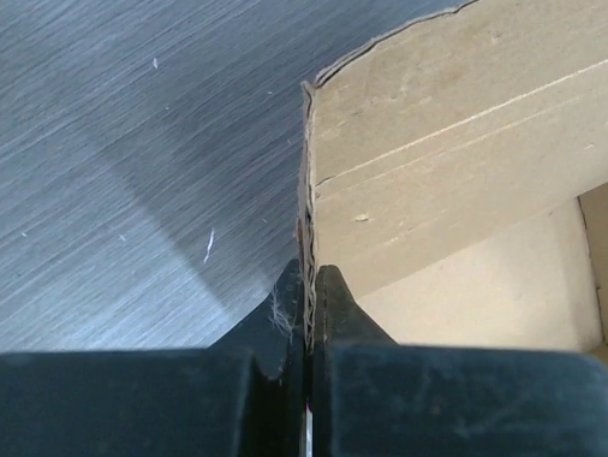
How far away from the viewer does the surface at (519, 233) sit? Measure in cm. 39.4cm
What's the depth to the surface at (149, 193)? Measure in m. 0.306m
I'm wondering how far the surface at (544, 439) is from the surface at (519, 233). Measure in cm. 39.9cm
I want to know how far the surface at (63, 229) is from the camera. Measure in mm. 293mm
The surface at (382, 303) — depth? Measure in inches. 14.6in
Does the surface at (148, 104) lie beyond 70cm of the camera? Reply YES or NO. NO
